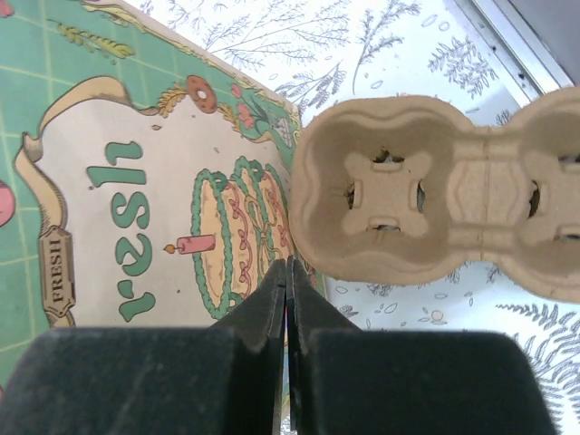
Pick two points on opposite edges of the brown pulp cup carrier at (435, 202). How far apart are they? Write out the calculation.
Physical size ≈ 9.7 cm
Edges: (435, 99), (435, 279)
Size in the image = 279 − 99 = 180 px
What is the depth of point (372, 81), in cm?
26.6
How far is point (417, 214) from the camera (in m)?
0.230
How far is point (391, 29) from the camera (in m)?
0.262
